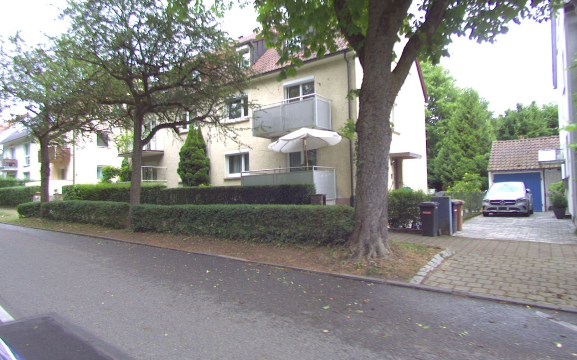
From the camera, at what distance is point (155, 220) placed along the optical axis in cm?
1131

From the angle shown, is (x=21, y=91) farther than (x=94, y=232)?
Yes

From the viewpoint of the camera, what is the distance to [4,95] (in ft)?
46.5

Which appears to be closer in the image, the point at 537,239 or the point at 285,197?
the point at 537,239

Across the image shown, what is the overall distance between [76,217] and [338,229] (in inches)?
492

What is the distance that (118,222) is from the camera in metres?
12.5

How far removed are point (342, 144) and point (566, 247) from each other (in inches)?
345

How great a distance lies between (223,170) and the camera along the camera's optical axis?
1939 centimetres

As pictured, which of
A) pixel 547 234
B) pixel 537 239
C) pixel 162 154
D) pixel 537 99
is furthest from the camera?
pixel 537 99

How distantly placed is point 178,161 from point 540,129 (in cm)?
3031

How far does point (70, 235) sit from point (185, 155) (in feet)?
25.4

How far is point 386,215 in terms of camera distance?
659cm

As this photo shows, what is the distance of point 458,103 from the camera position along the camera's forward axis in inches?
1112

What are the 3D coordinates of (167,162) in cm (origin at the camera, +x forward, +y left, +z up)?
(2244, 759, 107)

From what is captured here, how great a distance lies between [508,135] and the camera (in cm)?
3056

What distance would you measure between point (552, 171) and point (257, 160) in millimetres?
15662

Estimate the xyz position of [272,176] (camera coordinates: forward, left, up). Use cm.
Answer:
(1486, 67, 13)

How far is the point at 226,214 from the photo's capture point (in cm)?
939

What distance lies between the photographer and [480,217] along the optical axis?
51.2ft

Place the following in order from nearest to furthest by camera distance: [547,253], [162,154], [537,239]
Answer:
[547,253] < [537,239] < [162,154]

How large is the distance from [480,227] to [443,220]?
2.72 metres

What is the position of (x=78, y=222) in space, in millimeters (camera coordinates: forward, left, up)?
(14664, 8557, -1687)

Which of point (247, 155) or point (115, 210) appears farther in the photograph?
point (247, 155)
